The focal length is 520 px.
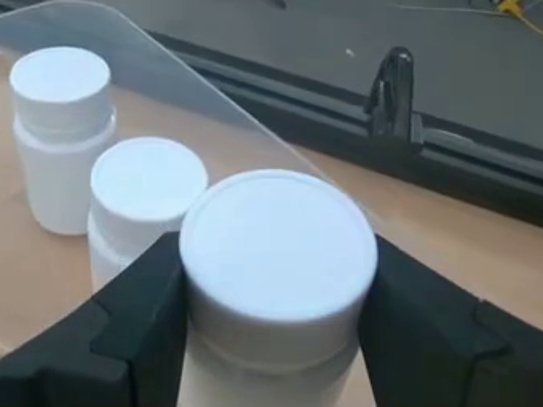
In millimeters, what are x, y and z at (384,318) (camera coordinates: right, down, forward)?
(18, 18, 86)

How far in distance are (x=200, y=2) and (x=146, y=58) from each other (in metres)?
1.991

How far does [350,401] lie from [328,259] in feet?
0.433

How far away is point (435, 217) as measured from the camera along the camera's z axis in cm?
27.8

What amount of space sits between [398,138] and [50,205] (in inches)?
6.84

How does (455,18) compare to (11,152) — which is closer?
(11,152)

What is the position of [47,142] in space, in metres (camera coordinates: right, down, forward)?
(-0.082, -0.022, 0.181)

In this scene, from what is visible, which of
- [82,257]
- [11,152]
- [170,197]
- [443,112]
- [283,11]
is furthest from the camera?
[283,11]

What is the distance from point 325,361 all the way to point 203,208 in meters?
0.036

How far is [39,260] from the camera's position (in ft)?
0.695

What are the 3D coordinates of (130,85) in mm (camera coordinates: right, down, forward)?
(-82, -69, 291)

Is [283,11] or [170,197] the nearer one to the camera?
[170,197]

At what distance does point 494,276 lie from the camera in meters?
0.260

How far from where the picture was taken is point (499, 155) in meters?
0.294

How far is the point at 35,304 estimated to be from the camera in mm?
200

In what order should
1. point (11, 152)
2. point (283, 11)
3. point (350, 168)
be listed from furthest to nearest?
point (283, 11) → point (350, 168) → point (11, 152)

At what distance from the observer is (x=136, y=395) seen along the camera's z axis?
6.5 cm

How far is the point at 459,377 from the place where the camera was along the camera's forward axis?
0.213ft

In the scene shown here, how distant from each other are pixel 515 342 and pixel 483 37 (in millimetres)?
2377

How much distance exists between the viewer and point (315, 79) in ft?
6.203

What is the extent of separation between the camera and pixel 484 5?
7.988 ft

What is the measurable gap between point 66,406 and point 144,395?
2.7 centimetres

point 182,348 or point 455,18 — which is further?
point 455,18
